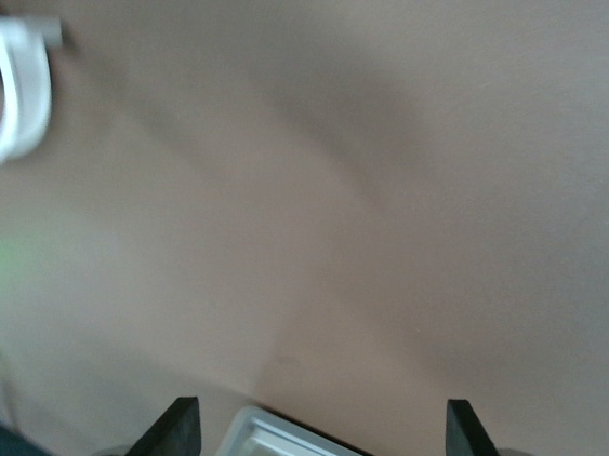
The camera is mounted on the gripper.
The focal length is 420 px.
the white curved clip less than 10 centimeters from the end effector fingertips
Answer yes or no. No.
